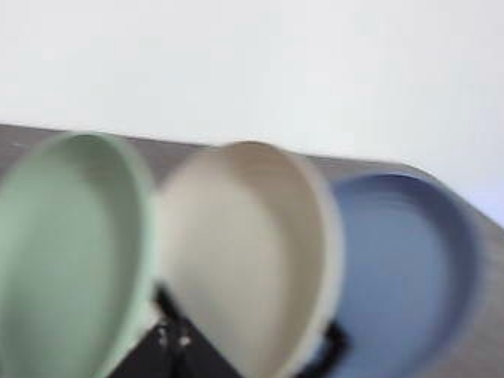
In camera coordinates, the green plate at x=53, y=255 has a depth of 45 centimeters.
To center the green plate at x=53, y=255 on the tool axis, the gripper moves 8 centimeters left and 12 centimeters down.
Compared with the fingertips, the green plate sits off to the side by 8 centimeters left.
